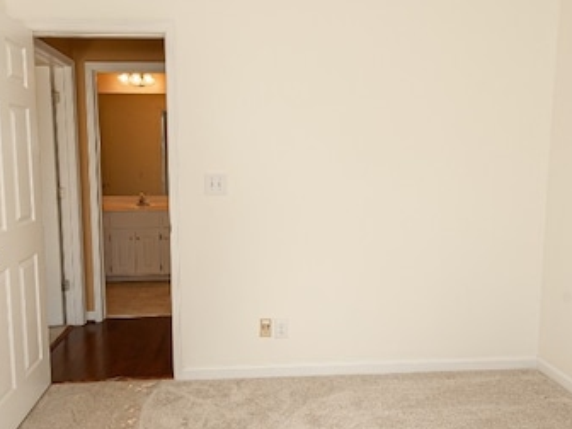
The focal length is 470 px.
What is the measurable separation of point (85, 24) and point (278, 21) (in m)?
1.04

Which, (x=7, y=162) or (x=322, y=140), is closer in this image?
(x=7, y=162)

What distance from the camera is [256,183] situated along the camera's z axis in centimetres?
267

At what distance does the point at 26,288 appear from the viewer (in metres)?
2.36

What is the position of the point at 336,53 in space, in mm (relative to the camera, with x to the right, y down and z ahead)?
(274, -906, 2620)

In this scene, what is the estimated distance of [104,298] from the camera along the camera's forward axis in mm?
3865

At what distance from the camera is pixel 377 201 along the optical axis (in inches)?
109

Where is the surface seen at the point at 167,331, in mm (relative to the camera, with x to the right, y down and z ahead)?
(-933, 903, 3651)

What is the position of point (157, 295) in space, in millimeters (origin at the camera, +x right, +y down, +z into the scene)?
(-1274, 786, 4577)

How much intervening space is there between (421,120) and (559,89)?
0.81 meters

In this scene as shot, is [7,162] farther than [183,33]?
No

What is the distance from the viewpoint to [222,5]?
2518 mm

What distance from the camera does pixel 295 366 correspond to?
2.85m

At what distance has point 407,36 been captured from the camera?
8.71 feet

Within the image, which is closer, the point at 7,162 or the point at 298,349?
the point at 7,162

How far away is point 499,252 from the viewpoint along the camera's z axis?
2913mm

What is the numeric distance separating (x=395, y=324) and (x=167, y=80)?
195 centimetres

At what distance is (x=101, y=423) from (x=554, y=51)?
3.19 m

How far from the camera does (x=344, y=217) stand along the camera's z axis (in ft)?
9.08

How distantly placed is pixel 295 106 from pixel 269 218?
2.15 feet

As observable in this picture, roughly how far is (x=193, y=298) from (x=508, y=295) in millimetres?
1908
